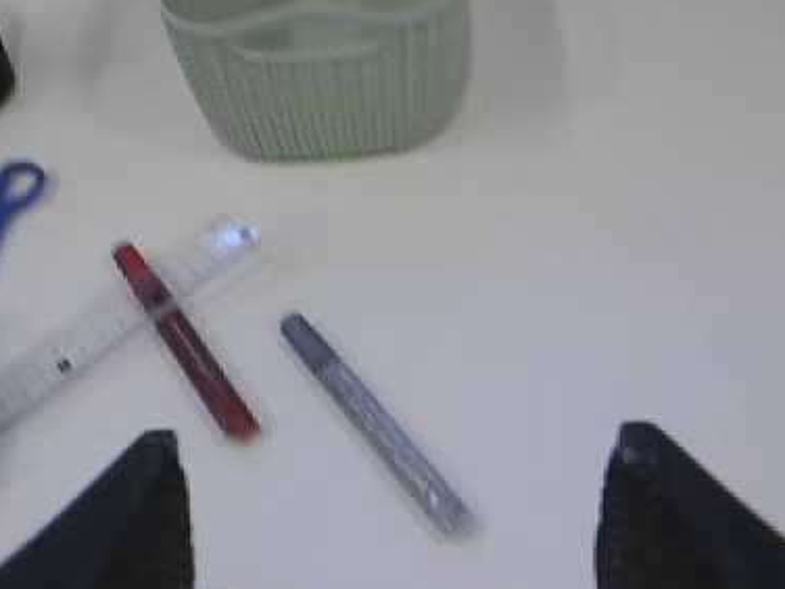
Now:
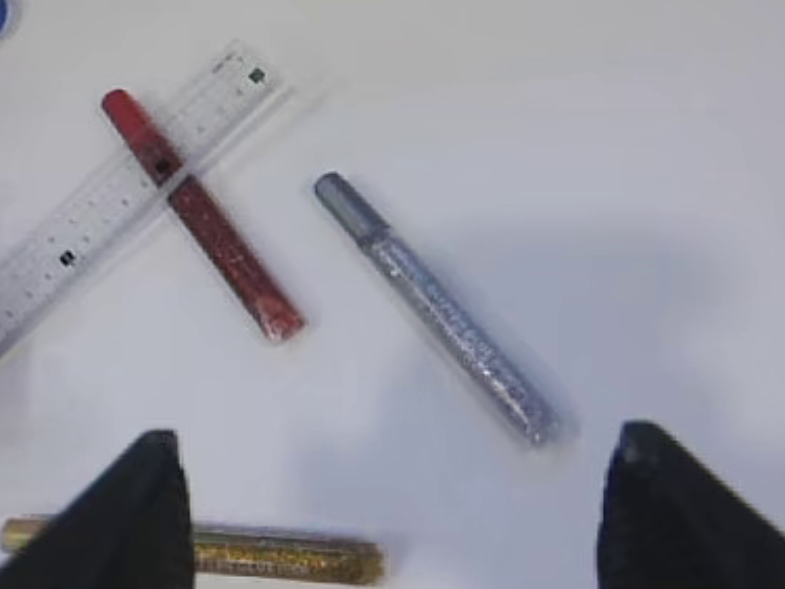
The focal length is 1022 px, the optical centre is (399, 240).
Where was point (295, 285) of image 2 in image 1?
[255, 400]
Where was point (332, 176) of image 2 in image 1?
[297, 317]
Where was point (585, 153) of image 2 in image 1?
[506, 314]
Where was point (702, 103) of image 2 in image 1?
[600, 284]
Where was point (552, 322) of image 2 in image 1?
[470, 439]
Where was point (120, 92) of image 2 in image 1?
[127, 243]
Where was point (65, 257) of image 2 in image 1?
[62, 364]
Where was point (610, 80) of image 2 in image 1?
[528, 264]
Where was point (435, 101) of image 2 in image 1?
[387, 270]
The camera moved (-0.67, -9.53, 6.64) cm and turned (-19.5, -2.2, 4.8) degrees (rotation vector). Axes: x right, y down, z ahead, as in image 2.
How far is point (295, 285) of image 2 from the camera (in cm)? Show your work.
Same point in image 1: (255, 400)
Lens distortion: small
Without the rotation = (255, 400) rotated by (19.5, 2.2, -4.8) degrees = (294, 59)
Disparity in y = 59 − 285 = -226 px
Pixels from centre = 59 − 240 = -181 px
Depth = (focal length × move down − pixels from centre × move ahead) ÷ disparity = (1022 × (-9.53) − (-181) × 6.64) ÷ (-226) = (-9739.66 − (-1201.84)) ÷ (-226) = -8537.82 ÷ (-226) = 37.8 cm
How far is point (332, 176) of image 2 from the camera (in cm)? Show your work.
Same point in image 1: (297, 317)
Lens distortion: small
Without the rotation = (297, 317) rotated by (19.5, 2.2, -4.8) degrees = (326, -30)
Disparity in y = -30 − 176 = -206 px
Pixels from centre = -30 − 240 = -270 px
Depth = (focal length × move down − pixels from centre × move ahead) ÷ disparity = (1022 × (-9.53) − (-270) × 6.64) ÷ (-206) = (-9739.66 − (-1792.8)) ÷ (-206) = -7946.86 ÷ (-206) = 38.6 cm
